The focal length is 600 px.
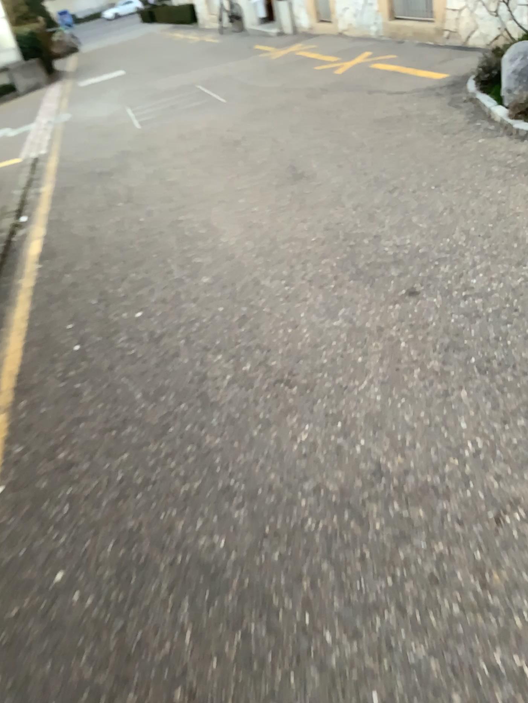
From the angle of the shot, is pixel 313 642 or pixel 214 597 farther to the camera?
pixel 214 597

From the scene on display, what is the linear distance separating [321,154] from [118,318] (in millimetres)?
2416

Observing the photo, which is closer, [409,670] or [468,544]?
[409,670]

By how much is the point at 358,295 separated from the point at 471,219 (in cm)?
88

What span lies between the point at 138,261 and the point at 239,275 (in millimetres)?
874

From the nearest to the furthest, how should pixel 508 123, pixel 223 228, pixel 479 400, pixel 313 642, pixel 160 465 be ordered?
pixel 313 642, pixel 479 400, pixel 160 465, pixel 223 228, pixel 508 123

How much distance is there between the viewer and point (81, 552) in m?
1.83

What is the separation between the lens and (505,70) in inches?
164

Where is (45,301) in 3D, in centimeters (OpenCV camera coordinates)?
(-131, -30, 360)

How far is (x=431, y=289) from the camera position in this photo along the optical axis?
8.50 feet

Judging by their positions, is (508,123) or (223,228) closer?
(223,228)

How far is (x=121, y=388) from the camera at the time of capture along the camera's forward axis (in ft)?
8.36

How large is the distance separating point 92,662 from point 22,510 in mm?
704

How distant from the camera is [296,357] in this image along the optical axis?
241cm

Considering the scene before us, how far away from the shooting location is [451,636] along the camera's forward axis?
134 centimetres

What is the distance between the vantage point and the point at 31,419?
252 centimetres

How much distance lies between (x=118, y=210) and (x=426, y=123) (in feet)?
8.38

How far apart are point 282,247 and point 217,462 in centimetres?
165

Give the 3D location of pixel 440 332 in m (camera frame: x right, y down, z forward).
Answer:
(0.67, -0.07, 2.31)

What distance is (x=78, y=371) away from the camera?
2764 millimetres

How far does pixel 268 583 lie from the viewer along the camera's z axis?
1575mm

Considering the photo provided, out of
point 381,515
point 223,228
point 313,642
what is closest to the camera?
point 313,642

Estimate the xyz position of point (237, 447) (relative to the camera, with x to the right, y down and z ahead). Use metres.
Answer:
(-0.09, 0.33, 2.05)
